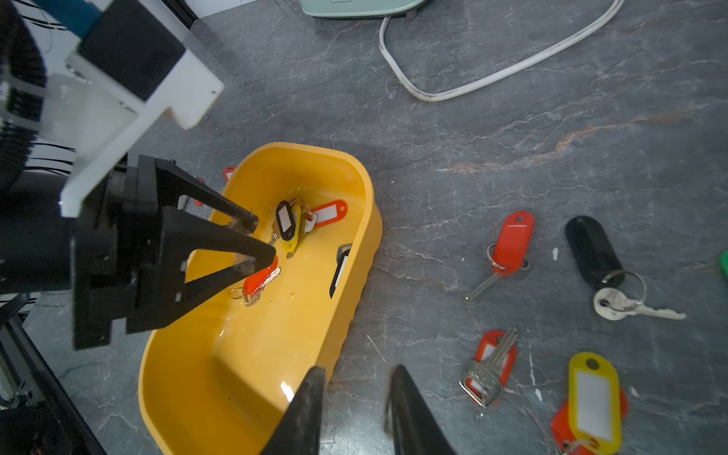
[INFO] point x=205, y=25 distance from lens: 0.598 metres.
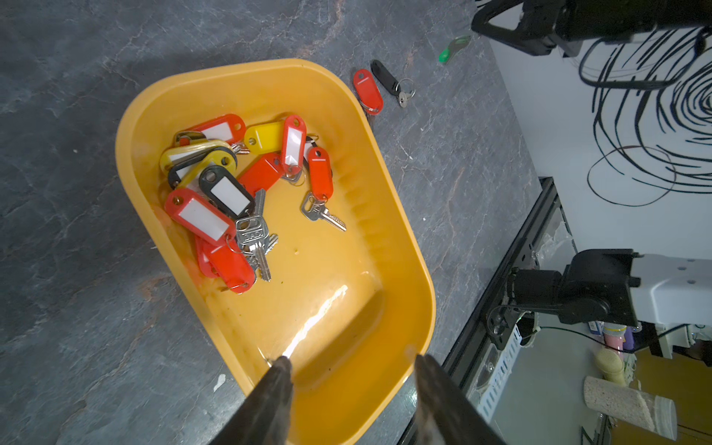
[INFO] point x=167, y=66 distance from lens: 0.190 metres.
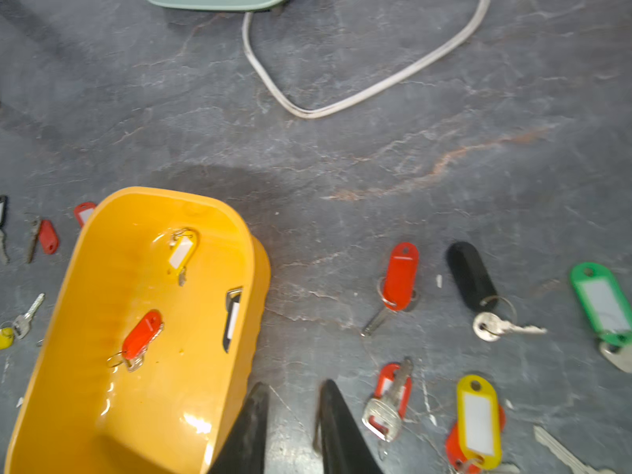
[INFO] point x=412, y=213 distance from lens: 0.224 metres.
